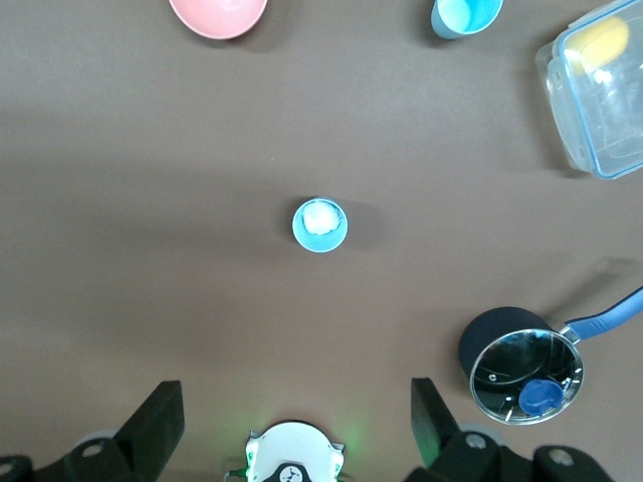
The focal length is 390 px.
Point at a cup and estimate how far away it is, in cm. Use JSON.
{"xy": [456, 19], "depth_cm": 52.0}
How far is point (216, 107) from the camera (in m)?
0.574
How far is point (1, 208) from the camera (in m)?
0.632
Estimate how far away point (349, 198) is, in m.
0.605
